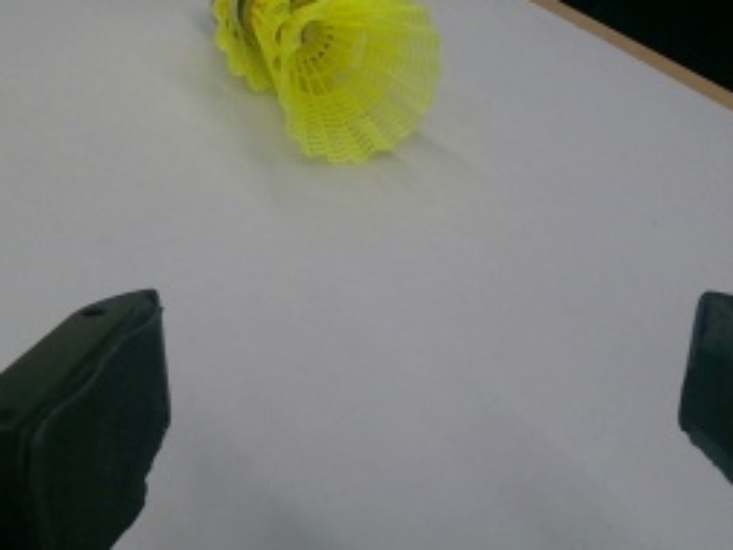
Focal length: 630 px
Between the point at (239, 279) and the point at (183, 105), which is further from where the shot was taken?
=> the point at (183, 105)
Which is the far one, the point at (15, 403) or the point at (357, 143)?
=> the point at (357, 143)
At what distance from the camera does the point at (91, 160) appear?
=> 21.1 cm
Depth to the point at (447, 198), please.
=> 24.1 cm
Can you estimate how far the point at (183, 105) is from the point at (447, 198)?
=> 10.9 cm
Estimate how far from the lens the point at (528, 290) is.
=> 21.2 cm
